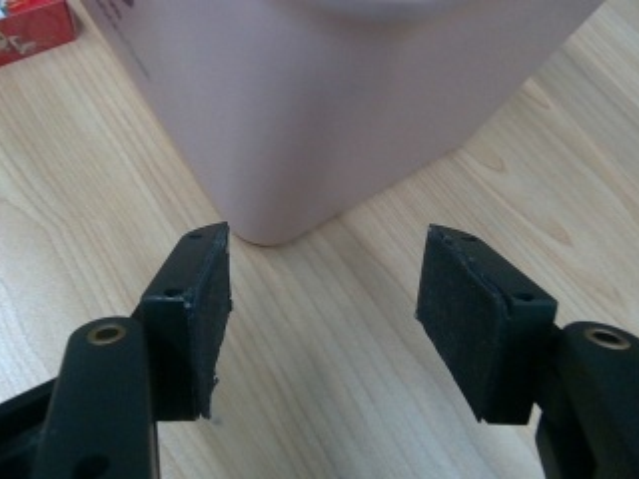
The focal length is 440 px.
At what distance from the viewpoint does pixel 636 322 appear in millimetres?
226

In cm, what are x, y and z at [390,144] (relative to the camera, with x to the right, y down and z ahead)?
(2.5, -3.4, 15.9)

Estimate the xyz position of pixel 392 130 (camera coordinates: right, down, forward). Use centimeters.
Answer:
(2.4, -3.7, 14.8)

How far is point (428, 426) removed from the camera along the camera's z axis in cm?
17.7

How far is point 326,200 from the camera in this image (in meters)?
0.17

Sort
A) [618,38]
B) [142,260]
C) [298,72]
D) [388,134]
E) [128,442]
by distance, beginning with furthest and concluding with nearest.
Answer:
[618,38] → [142,260] → [388,134] → [298,72] → [128,442]

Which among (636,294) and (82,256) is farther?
(636,294)

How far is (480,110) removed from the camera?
196mm

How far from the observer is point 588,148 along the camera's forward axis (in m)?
0.27

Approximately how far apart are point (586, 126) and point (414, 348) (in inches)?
7.46

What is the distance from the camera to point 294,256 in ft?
0.63

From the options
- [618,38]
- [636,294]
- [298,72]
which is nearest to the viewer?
[298,72]

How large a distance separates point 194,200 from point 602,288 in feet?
0.67

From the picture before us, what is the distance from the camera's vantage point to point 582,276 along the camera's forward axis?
9.01 inches

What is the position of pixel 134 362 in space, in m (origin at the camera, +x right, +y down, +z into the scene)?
(-0.026, 0.017, 0.060)

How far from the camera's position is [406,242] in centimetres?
20.9

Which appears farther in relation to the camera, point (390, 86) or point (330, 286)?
point (330, 286)

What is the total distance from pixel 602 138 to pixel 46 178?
1.003ft

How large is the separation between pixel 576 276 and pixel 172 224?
0.20 metres

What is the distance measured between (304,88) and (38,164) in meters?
0.14

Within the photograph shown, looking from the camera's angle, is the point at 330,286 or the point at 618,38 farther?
the point at 618,38

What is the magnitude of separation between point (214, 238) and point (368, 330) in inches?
4.27

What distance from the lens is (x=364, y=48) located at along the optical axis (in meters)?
0.10
